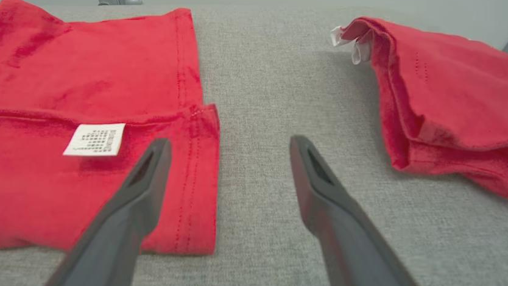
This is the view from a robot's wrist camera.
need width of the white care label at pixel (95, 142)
2.8 centimetres.
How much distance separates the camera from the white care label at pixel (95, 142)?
16.5 centimetres.
